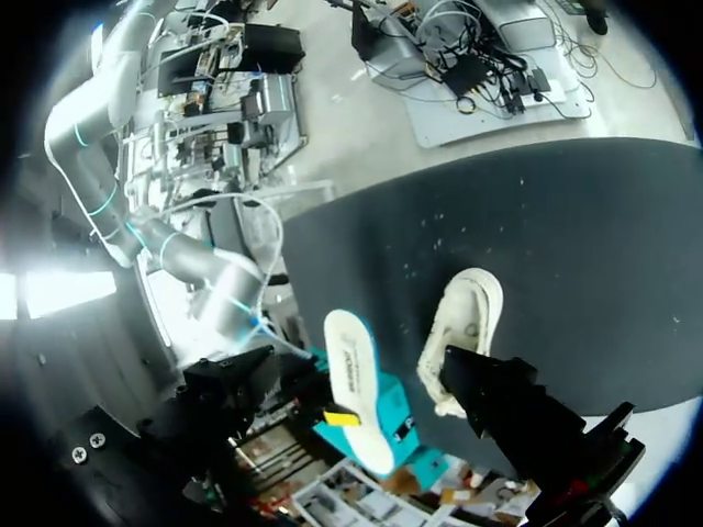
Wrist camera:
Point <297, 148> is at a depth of 1.652 m.
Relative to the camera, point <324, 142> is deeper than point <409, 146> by 0.443 m.
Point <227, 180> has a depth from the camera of 2.880 m.
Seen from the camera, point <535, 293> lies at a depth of 0.228 m.
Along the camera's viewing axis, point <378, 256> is 0.416 m out.
